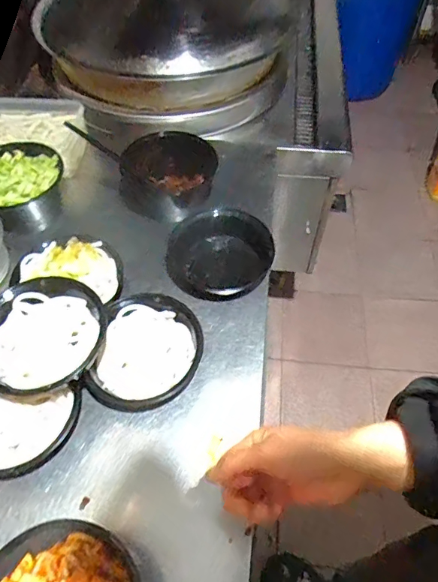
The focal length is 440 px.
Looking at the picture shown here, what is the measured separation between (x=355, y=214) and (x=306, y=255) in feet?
3.093

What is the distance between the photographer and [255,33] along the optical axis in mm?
1188

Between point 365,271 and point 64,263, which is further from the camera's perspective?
point 365,271

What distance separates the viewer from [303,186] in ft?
3.550

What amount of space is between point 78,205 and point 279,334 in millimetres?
983

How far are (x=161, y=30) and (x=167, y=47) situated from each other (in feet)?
0.123

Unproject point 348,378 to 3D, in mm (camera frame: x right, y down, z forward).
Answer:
(461, 311, 1563)

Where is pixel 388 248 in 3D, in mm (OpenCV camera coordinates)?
(809, -203, 2104)

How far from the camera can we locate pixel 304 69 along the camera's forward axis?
51.34 inches

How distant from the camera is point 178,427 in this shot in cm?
61.3

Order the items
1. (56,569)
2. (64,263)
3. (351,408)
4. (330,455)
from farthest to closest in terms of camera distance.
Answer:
1. (351,408)
2. (64,263)
3. (56,569)
4. (330,455)

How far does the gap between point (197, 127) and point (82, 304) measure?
1.993 ft

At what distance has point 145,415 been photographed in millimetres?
621

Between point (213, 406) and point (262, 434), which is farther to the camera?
point (213, 406)

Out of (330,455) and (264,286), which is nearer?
(330,455)

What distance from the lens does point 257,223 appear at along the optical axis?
29.90 inches

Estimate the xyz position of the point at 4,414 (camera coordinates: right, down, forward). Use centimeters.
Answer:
(-28.9, 16.6, 59.1)

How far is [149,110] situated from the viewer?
3.386 ft

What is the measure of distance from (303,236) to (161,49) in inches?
23.42

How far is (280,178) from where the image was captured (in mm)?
1076

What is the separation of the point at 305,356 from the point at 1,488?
3.924ft

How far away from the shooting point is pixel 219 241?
0.774m

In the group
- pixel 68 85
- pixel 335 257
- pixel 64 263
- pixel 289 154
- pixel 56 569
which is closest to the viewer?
pixel 56 569
